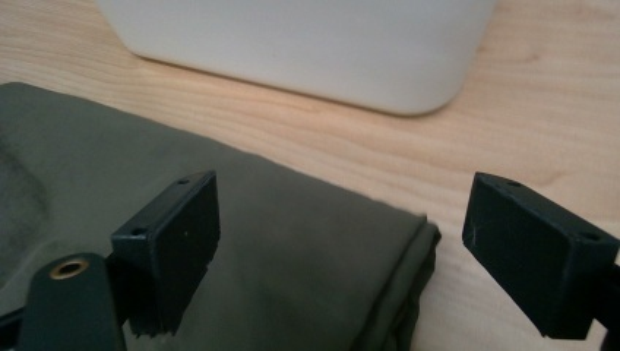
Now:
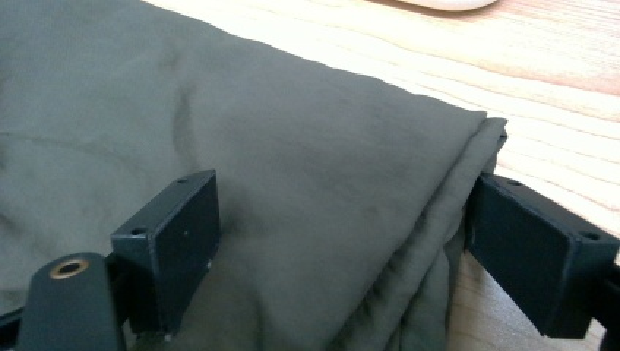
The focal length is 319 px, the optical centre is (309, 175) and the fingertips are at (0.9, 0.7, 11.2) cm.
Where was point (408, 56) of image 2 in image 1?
[373, 155]
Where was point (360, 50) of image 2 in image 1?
[334, 151]
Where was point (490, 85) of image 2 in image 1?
[439, 180]
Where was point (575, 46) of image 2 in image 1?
[507, 142]
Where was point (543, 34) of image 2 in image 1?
[482, 132]
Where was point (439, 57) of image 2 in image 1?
[398, 156]
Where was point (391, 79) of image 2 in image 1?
[358, 178]
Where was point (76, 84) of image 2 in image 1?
[107, 199]
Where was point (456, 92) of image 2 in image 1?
[413, 187]
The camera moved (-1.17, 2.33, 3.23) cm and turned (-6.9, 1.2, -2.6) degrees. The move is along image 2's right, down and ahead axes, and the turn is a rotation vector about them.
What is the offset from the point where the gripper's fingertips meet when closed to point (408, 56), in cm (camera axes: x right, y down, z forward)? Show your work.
Same point in image 1: (373, 155)
Lens distortion: small
Corrected for the turn = (373, 155) rotated by (6.9, -1.2, 2.6) degrees = (369, 119)
Shift in y = 119 - 56 = 63 px
Pixels from centre = 119 - 175 = -56 px
Depth = (focal length * move down - pixels from centre * move ahead) / shift = (319 * 2.33 - (-56) * 3.23) / 63 = (743.27 - (-180.88)) / 63 = 924.15 / 63 = 14.7 cm
Right of the camera = (x - centre x) * depth / focal length = (408 - 309) * 14.7 / 319 = 4.6 cm
Down from the camera = (y - centre y) * depth / focal length = (56 - 175) * 14.7 / 319 = -5.5 cm
Offset = (right, down, depth) - fingertips = (4.6, -5.5, 14.7) - (0.9, 0.7, 11.2) = (3.7, -6.2, 3.5) cm
Between the fingers? no
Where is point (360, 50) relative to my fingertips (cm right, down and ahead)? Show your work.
Same point in image 1: (334, 151)
Lens distortion: small
Corrected for the turn = (334, 151) rotated by (6.9, -1.2, 2.6) degrees = (330, 113)
Shift in y = 113 - 50 = 63 px
Pixels from centre = 113 - 175 = -62 px
Depth = (focal length * move down - pixels from centre * move ahead) / shift = (319 * 2.33 - (-62) * 3.23) / 63 = (743.27 - (-200.26)) / 63 = 943.53 / 63 = 15.0 cm
Right of the camera = (x - centre x) * depth / focal length = (360 - 309) * 15.0 / 319 = 2.4 cm
Down from the camera = (y - centre y) * depth / focal length = (50 - 175) * 15.0 / 319 = -5.9 cm
Offset = (right, down, depth) - fingertips = (2.4, -5.9, 15.0) - (0.9, 0.7, 11.2) = (1.5, -6.6, 3.8) cm
Between the fingers? no
